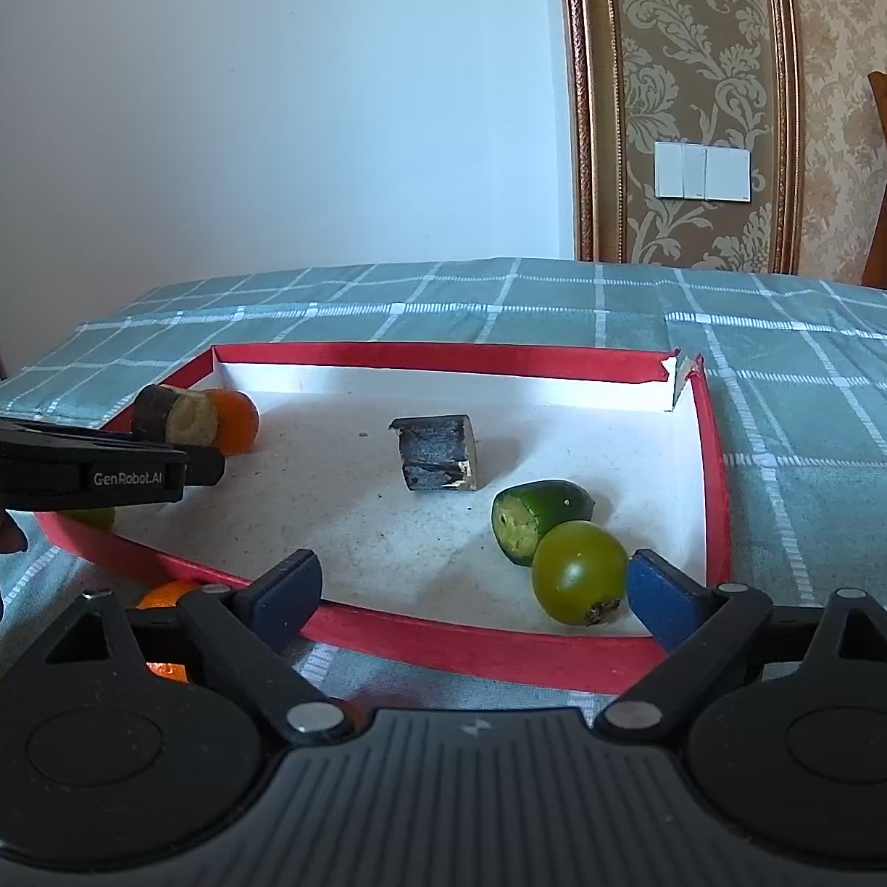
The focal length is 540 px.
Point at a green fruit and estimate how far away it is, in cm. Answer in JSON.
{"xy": [526, 512], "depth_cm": 19.7}
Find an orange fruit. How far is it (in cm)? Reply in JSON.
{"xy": [236, 433], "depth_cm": 26.9}
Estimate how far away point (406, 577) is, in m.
0.207
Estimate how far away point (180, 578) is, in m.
0.173
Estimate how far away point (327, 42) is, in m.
0.676
